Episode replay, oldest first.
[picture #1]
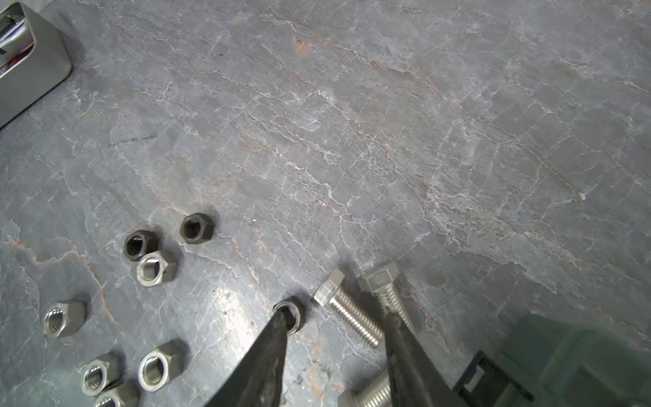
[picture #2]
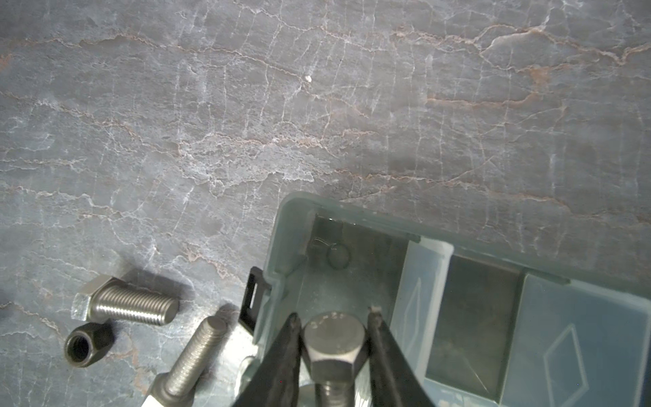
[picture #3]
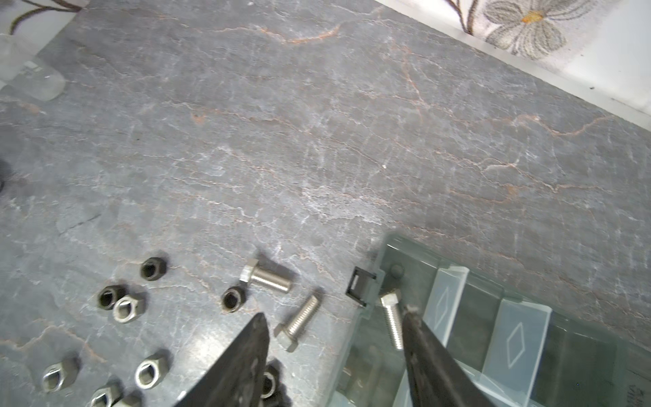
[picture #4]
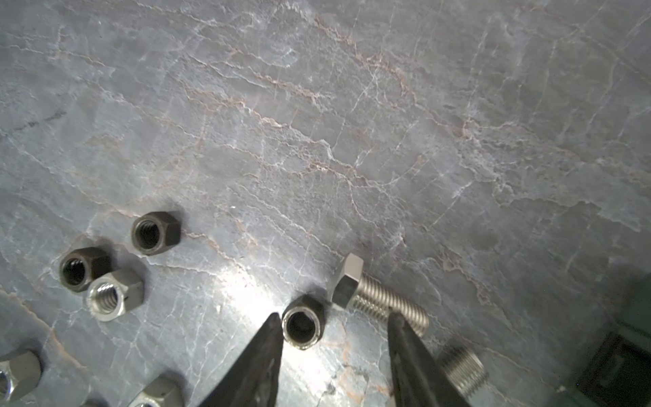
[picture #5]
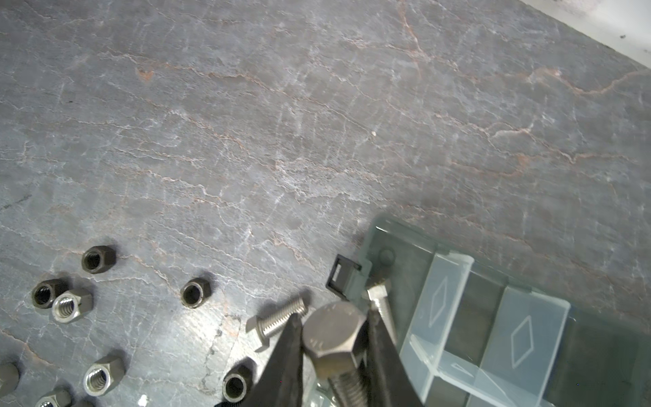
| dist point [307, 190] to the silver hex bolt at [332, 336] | 14.7 cm |
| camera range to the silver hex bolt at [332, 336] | 8.3 cm |
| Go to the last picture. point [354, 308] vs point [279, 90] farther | point [279, 90] |
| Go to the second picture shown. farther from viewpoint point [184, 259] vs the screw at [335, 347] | point [184, 259] |
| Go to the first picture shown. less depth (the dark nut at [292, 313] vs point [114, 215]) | the dark nut at [292, 313] |
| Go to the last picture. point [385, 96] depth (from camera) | 22.8 cm |
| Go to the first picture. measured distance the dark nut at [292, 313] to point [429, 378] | 11.8 cm |
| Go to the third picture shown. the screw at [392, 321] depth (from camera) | 21.0 cm |
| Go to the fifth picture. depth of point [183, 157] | 22.8 cm |
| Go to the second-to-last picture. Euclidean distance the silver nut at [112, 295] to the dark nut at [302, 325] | 11.7 cm |
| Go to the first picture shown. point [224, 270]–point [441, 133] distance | 19.6 cm |
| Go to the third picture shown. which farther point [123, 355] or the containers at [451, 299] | point [123, 355] |
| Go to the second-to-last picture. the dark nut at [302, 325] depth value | 12.6 cm |
